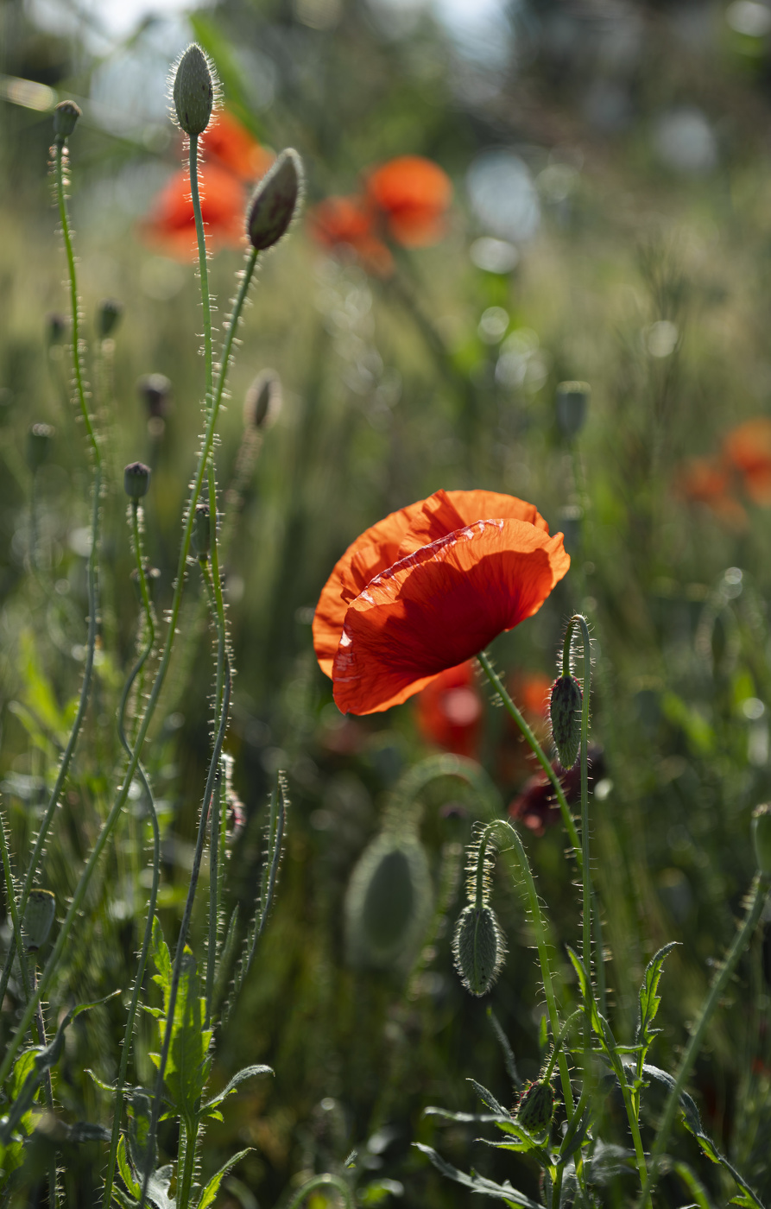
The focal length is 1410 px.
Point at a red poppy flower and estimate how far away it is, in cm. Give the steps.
Position in the image: (432, 592)
Edge pixels: (323, 670), (538, 515)
Apparent size = sqrt((538 - 323)^2 + (670 - 515)^2) = 265 px
True size ≈ 5.4 cm
Distance = focal length * true size / apparent size = 1410 * 5.4 / 265 = 28.7 cm
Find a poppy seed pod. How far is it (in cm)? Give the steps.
Position in the image: (274, 201)
Edge pixels: (255, 250), (293, 150)
Apparent size = sqrt((293 - 255)^2 + (250 - 150)^2) = 107 px
True size ≈ 2.1 cm
Distance = focal length * true size / apparent size = 1410 * 2.1 / 107 = 27.7 cm
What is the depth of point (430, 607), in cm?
28.3
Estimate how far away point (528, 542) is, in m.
0.282
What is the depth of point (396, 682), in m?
0.298
